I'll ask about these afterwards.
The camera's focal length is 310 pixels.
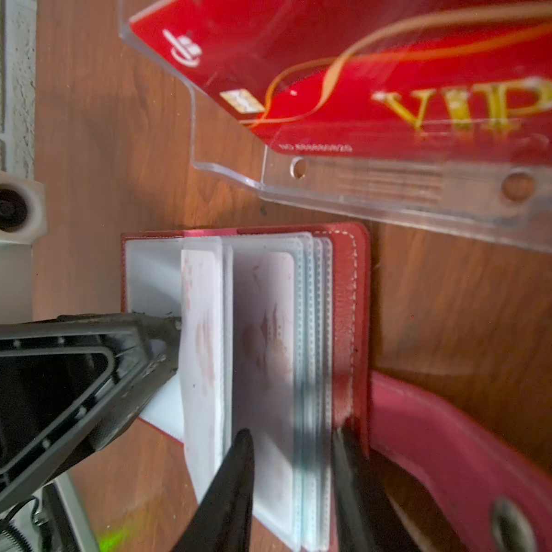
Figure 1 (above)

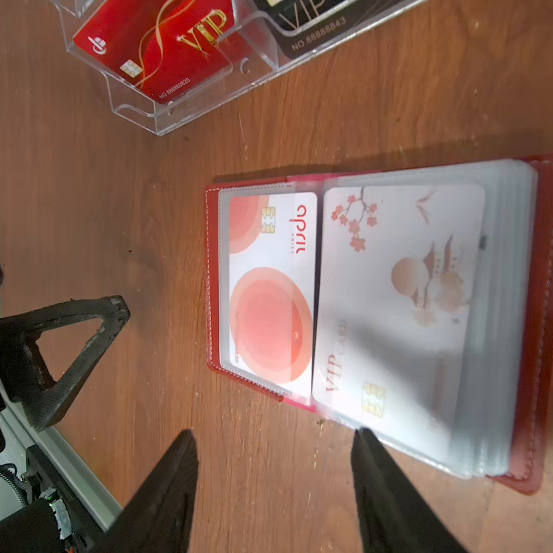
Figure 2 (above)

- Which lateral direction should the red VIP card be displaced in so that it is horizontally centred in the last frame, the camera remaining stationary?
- right
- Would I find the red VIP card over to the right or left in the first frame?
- right
